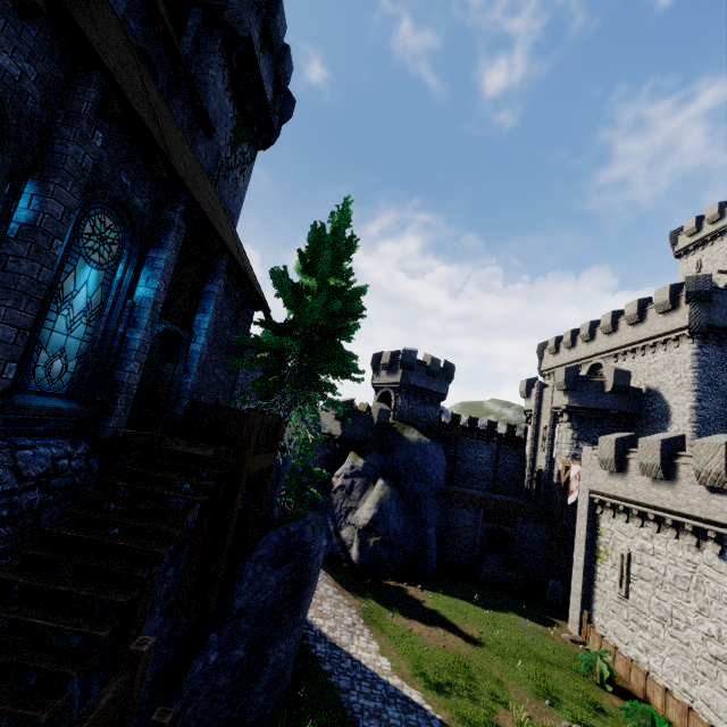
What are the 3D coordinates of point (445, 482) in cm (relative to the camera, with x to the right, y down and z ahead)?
(698, 1006, 3080)

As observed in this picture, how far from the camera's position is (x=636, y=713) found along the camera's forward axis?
14273mm

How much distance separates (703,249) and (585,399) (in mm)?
26309

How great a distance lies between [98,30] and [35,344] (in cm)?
542

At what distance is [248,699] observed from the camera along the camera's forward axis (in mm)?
10250

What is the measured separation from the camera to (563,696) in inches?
605

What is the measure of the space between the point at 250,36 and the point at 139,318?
15738 mm

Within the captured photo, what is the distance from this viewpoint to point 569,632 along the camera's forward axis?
21.2 meters

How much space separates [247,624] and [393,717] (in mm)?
6998

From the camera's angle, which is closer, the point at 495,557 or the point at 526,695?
the point at 526,695

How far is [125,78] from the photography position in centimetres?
673

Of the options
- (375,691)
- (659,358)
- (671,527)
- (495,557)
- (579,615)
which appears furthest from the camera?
(495,557)

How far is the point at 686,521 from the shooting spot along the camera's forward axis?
15.7 m

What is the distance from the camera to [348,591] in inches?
802

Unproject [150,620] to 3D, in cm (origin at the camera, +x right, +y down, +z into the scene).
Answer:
(-467, 565, 798)

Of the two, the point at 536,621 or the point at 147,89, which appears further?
the point at 536,621

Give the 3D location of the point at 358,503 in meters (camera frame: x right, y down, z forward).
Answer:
(-0.39, 10.73, 27.81)

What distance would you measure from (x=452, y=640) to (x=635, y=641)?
8714mm

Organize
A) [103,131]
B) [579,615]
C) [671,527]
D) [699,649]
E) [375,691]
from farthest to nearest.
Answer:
[579,615] → [671,527] → [699,649] → [375,691] → [103,131]

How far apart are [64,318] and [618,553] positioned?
2567 cm

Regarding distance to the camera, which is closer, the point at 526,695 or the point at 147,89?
the point at 147,89

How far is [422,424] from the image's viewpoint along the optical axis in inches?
1382

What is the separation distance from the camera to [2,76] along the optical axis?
188 inches
